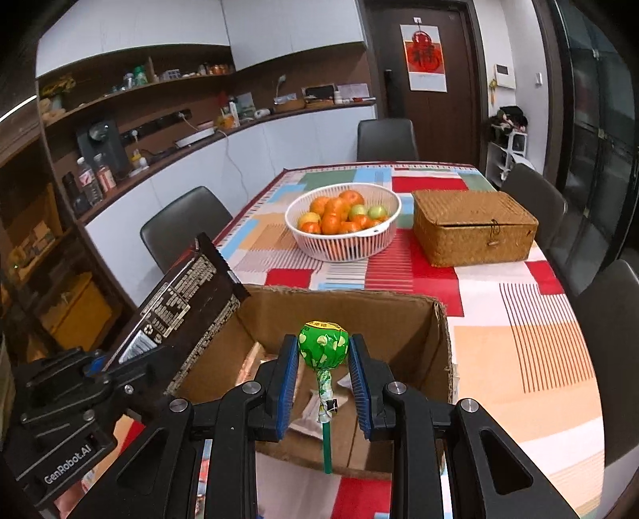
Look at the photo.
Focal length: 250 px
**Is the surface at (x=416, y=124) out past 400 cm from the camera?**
No.

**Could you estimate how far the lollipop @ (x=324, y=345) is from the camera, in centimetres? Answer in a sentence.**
It's roughly 10.7 cm from the lens.

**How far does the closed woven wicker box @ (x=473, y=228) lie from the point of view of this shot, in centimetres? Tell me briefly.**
36.7 cm.

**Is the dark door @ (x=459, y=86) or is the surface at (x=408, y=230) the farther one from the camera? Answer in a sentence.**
The farther one is the dark door @ (x=459, y=86).

